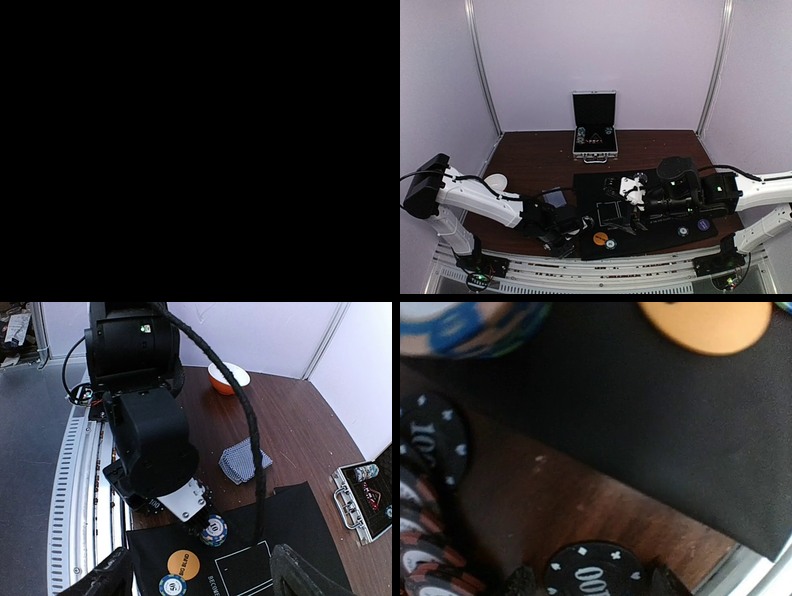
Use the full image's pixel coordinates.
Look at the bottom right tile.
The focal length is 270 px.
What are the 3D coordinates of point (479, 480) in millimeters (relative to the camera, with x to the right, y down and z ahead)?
(-40, 11, 87)

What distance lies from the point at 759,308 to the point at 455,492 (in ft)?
0.402

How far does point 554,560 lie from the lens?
91 mm

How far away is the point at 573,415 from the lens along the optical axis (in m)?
0.076

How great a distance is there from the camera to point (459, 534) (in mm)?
91

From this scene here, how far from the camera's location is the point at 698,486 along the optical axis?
7.7 centimetres

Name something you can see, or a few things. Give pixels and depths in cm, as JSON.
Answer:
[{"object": "black mat", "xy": [646, 419], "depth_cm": 7.6}]

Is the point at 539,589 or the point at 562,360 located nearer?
the point at 562,360

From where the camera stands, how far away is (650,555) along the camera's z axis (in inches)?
3.66

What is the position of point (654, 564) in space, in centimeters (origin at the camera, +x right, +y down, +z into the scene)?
(2.2, 4.3, 9.4)

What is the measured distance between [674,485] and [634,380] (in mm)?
33

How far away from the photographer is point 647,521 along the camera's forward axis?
0.090m

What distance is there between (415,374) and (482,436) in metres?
0.035

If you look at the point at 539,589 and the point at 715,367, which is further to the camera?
the point at 539,589

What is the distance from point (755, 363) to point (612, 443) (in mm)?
53

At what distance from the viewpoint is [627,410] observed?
0.076m

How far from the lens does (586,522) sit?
9.0 centimetres
